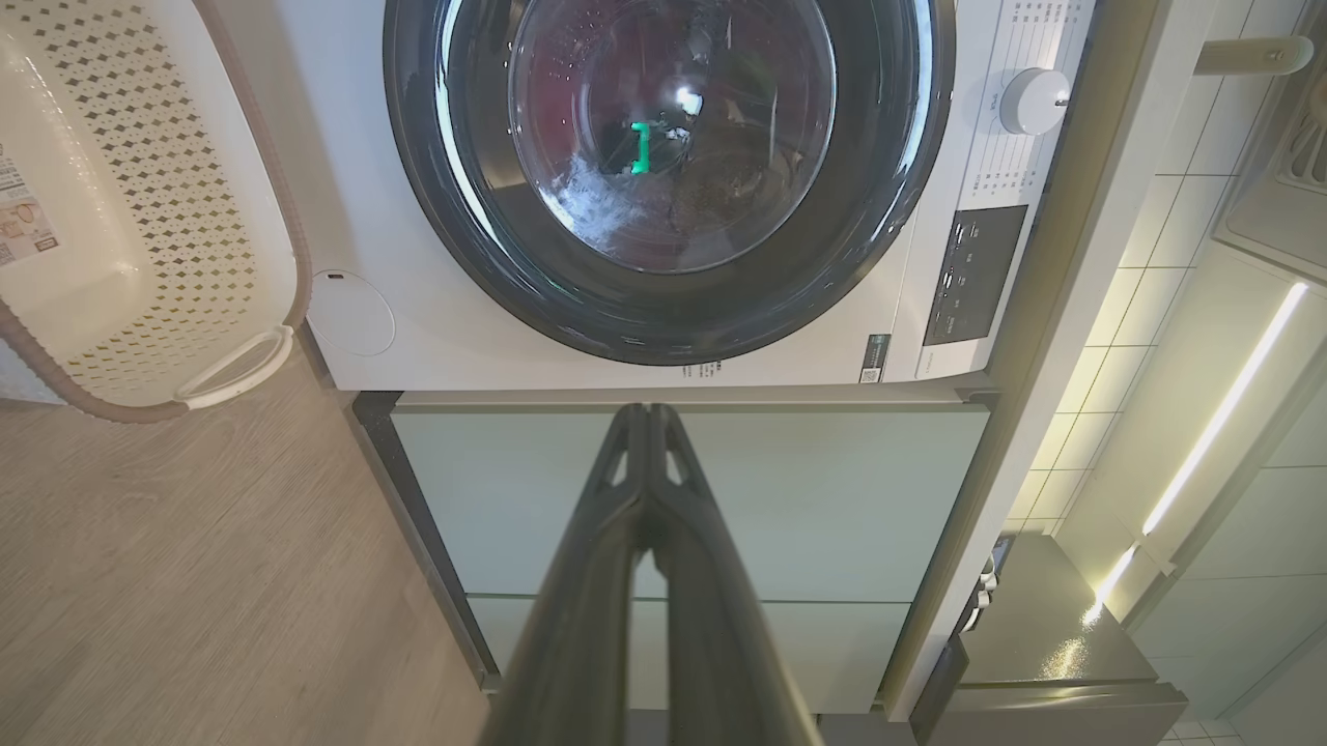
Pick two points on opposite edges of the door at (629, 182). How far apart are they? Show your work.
Real size ≈ 48.2 cm
Edges: (410, 182), (926, 182)
Size in pixels = 926 - 410 = 516 px
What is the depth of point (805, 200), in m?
0.50
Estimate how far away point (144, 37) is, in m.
0.36
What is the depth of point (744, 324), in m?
0.54
